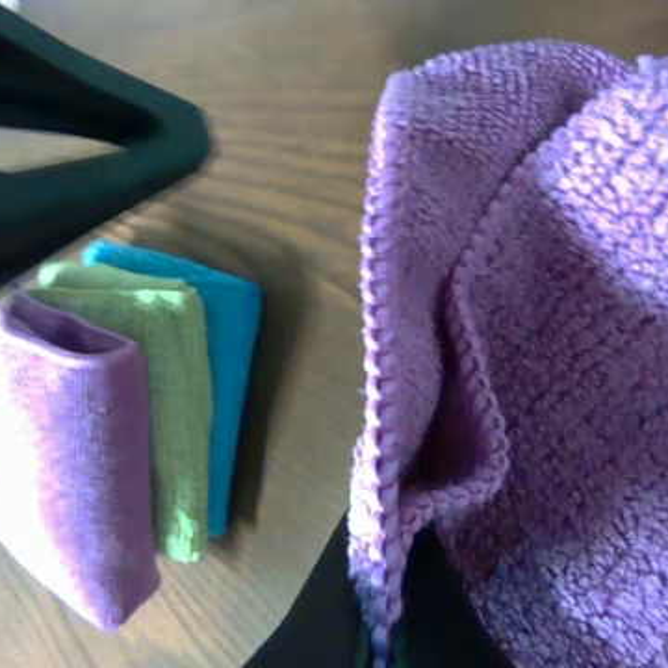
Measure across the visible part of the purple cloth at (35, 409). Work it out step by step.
Physical size ≈ 12.9 cm
Edges: (29, 297), (46, 586)
Apparent size = √((46 - 29)² + (586 - 297)²) = 289 px
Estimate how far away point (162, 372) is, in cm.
24.6
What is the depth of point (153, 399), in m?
0.248
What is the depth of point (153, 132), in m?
0.152
